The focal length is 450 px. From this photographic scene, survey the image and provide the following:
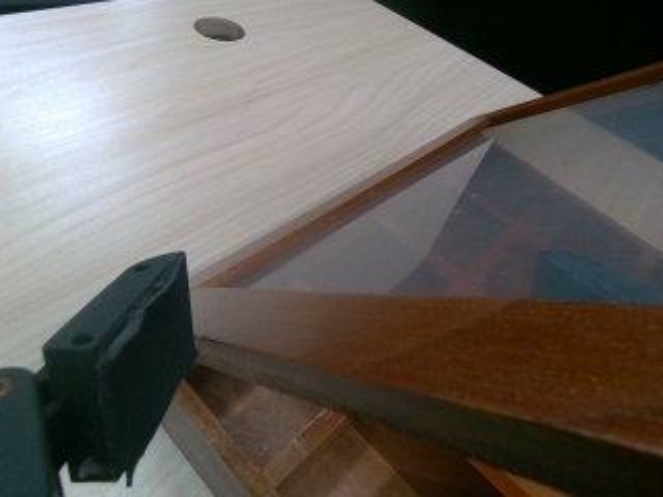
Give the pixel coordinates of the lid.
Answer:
[498,342]

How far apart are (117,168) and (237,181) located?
76 millimetres

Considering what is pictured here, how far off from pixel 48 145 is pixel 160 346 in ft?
0.86

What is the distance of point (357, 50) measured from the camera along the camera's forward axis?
1.573 feet

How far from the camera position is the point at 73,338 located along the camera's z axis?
0.07 m

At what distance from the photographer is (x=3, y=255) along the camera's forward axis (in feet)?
0.73

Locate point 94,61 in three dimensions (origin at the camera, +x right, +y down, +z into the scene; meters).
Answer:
(-0.191, -0.151, 0.352)

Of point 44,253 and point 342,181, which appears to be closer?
point 44,253

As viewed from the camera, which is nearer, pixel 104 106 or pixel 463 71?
pixel 104 106

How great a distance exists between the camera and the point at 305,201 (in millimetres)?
304

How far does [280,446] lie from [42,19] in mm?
404

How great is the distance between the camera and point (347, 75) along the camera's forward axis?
0.44 m

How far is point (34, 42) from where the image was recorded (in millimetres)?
350

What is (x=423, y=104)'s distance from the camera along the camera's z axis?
1.424 feet

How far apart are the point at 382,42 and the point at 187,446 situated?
471 millimetres

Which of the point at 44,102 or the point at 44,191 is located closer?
the point at 44,191

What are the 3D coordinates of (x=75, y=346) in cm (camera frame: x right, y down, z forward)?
(-3.8, 1.4, 6.4)

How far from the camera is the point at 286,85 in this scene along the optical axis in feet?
1.30
